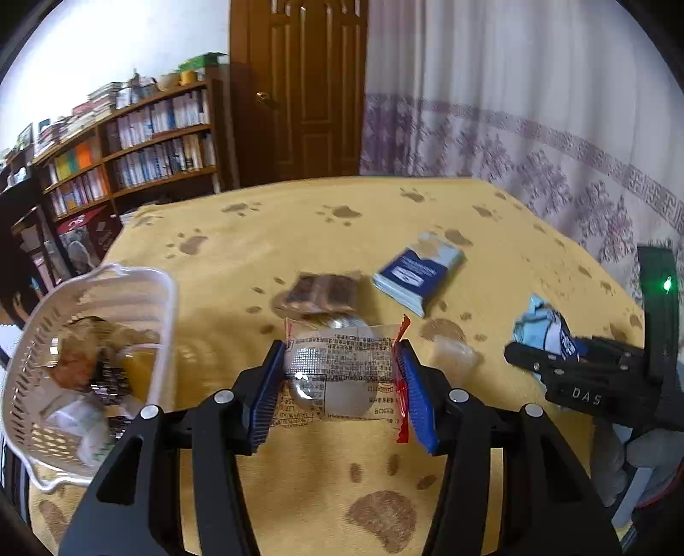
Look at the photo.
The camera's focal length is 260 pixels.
### What is the true 3D distance from the point at (491, 192) to the point at (247, 184) (centimetres)?
149.7 cm.

### What is the true 3D distance from the point at (383, 107) to the point at (407, 493) (centimetres)?
142.4 cm.

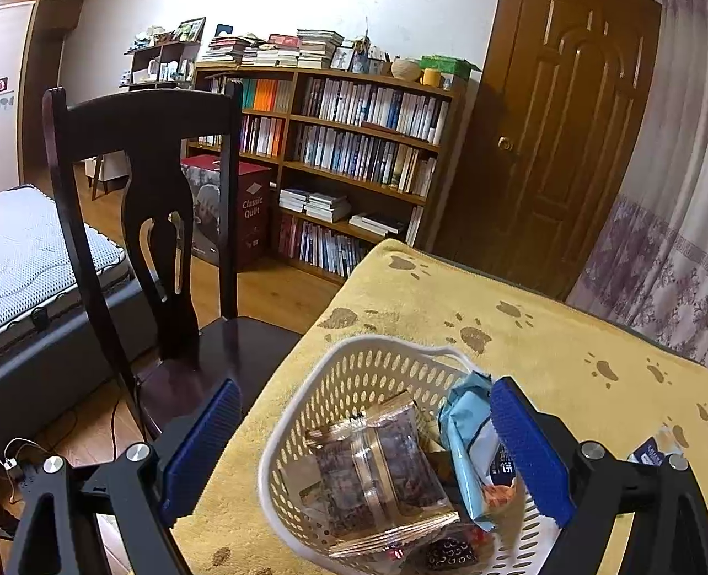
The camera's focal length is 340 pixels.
### What is the true 3D distance from the point at (500, 224) to the point at (635, 165) (centimetres)?
77.5 cm.

### What is the true 3D distance from the point at (408, 120) to the point at (311, 10) (centimetres)?
98.0 cm.

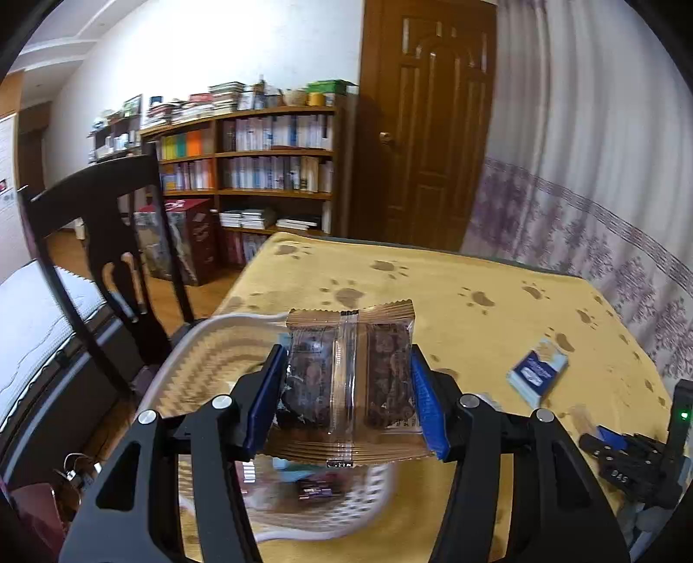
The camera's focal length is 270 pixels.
### What is the true 3D distance from the point at (267, 237) to the point at (498, 378) (centimetres)?
167.3 cm.

### What is the true 3D distance from the point at (311, 247) to the point at (258, 487) (centimetres)?
39.5 cm.

